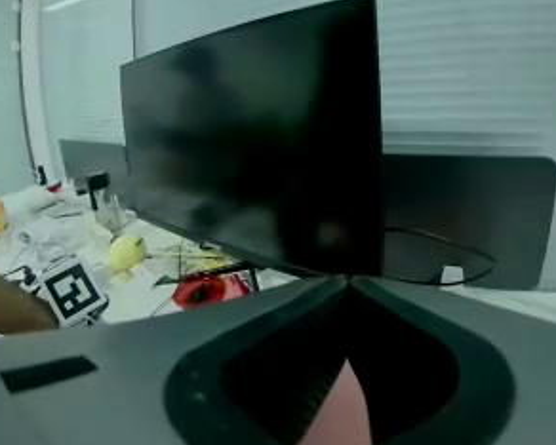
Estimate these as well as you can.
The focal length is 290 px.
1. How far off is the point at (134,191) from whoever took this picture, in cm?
71.6 cm
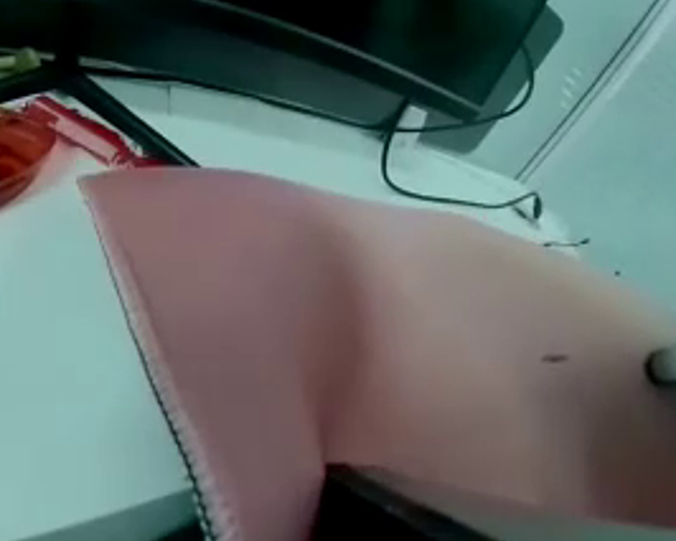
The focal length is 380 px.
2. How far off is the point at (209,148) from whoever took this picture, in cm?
30.4 cm
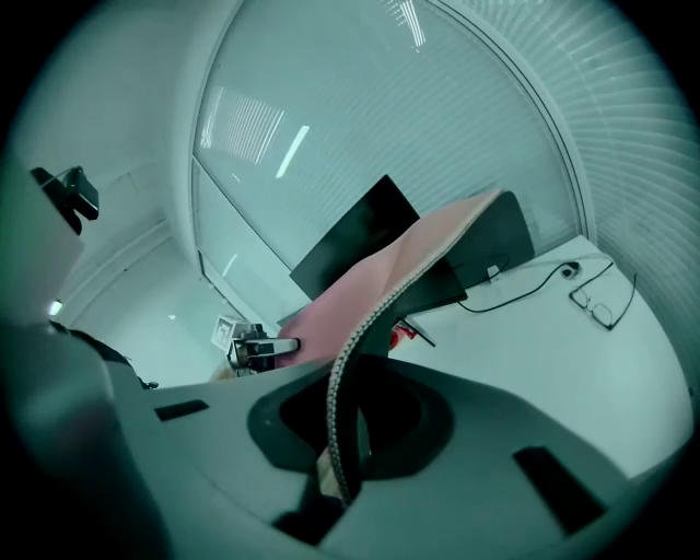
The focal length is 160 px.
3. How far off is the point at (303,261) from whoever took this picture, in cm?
64.0 cm
